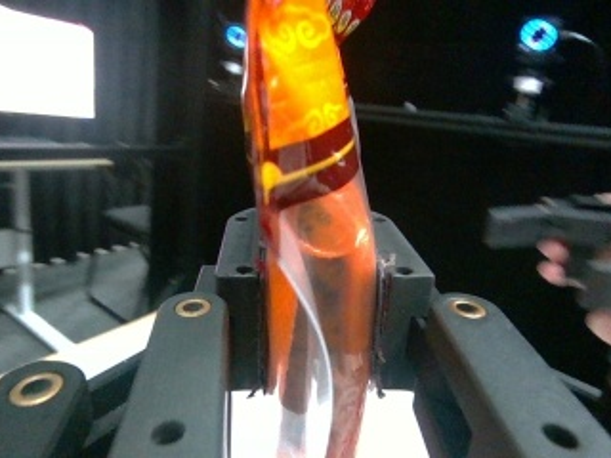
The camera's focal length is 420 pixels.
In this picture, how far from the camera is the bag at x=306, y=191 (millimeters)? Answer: around 72 mm
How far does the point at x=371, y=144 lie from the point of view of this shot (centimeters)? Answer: around 118.7 cm
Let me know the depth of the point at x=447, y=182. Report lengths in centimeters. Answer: around 110.2 cm
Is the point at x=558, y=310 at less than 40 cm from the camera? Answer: no
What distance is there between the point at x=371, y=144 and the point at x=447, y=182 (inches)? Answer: around 9.1 in
